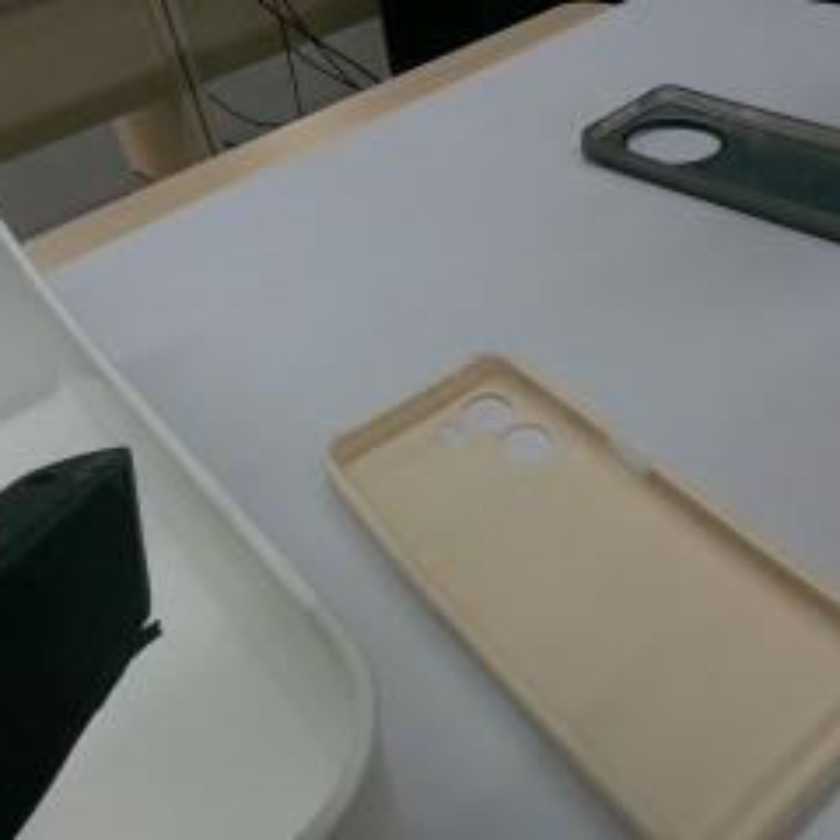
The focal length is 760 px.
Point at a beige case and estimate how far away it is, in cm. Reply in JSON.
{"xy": [684, 659], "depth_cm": 19.3}
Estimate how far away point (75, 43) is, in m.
1.456
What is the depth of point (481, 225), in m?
0.373
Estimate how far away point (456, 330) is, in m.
0.312
